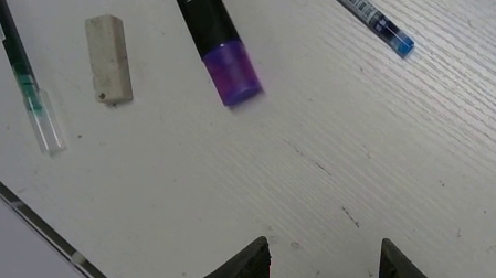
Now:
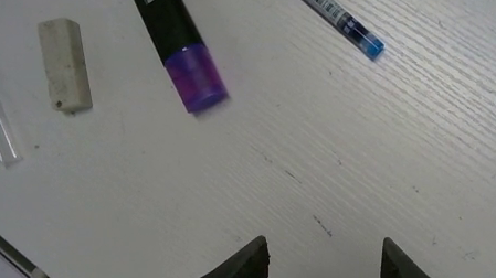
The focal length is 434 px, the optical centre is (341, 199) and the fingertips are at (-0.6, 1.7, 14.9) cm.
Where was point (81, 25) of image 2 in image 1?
[124, 22]
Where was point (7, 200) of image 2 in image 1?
[50, 186]
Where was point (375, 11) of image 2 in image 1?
[406, 10]
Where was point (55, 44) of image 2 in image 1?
[100, 39]
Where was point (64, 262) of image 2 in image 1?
[103, 246]
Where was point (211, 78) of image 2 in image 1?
[247, 73]
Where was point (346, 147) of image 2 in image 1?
[375, 141]
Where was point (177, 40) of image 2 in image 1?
[215, 36]
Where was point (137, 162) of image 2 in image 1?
[174, 153]
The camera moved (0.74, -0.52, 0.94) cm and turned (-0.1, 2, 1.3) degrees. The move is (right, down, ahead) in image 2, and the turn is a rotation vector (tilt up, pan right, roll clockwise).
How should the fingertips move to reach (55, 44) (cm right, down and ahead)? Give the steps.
In image 1: (100, 39)
Lens distortion: small
Without the rotation = (100, 39) rotated by (0.1, -2, -1.3) degrees = (76, 41)
Disparity in x = 76 - 55 = 21 px
Pixels from centre = 76 - 341 = -265 px
Depth = (focal length * move right - pixels from centre * move ahead) / disparity = (434 * 0.74 - (-265) * 0.94) / 21 = (321.16 - (-249.1)) / 21 = 570.26 / 21 = 27.2 cm
Right of the camera ~ -18.2 cm
Down from the camera ~ -9.8 cm
Offset = (right, down, depth) - fingertips = (-18.2, -9.8, 27.2) - (-0.6, 1.7, 14.9) = (-17.6, -11.5, 12.3) cm
Would the fingertips close on that exact spot? no
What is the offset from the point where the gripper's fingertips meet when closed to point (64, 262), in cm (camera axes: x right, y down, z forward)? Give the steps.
In image 1: (103, 246)
Lens distortion: small
Without the rotation = (103, 246) rotated by (0.1, -2, -1.3) degrees = (84, 252)
Disparity in x = 84 - 64 = 20 px
Pixels from centre = 84 - 341 = -257 px
Depth = (focal length * move right - pixels from centre * move ahead) / disparity = (434 * 0.74 - (-257) * 0.94) / 20 = (321.16 - (-241.58)) / 20 = 562.74 / 20 = 28.1 cm
Right of the camera ~ -18.2 cm
Down from the camera ~ 4.1 cm
Offset = (right, down, depth) - fingertips = (-18.2, 4.1, 28.1) - (-0.6, 1.7, 14.9) = (-17.6, 2.4, 13.2) cm
Would the fingertips close on that exact spot? no
